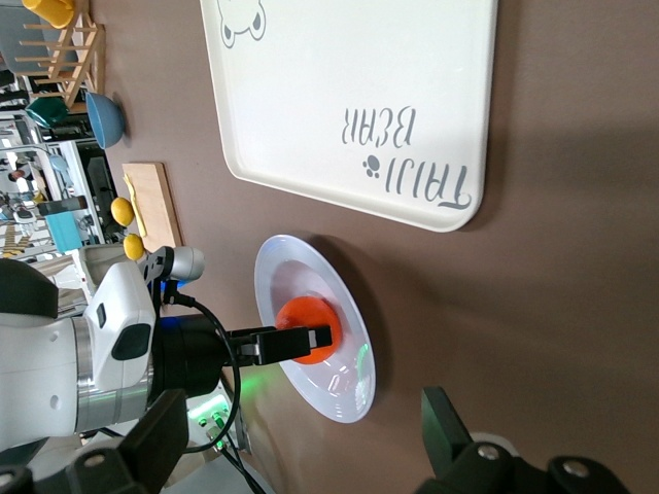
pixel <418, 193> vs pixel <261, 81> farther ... Pixel <261, 81>
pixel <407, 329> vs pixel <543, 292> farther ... Pixel <407, 329>
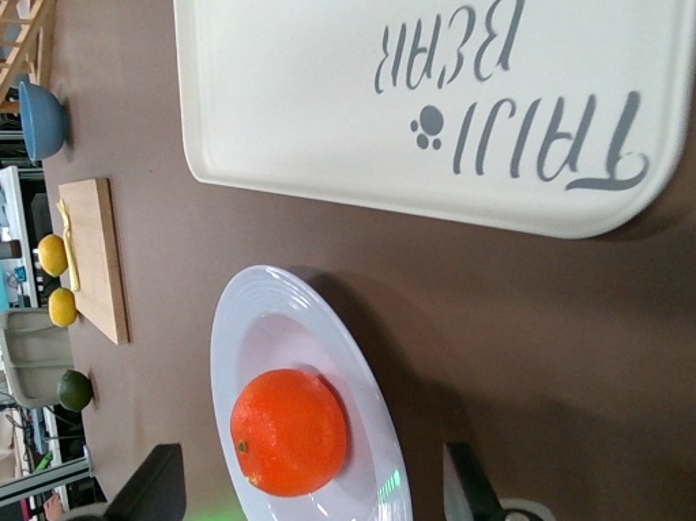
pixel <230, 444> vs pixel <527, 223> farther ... Pixel <230, 444>
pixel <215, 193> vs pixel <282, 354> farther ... Pixel <215, 193>
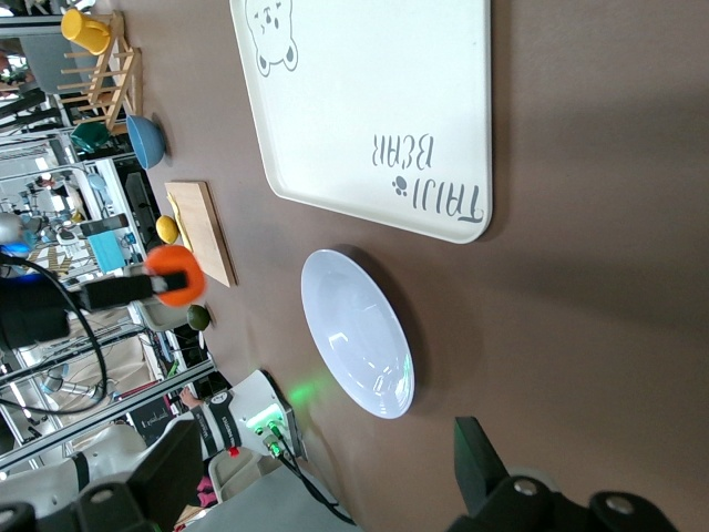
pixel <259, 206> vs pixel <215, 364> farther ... Pixel <215, 364>
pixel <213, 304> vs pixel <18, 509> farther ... Pixel <213, 304>
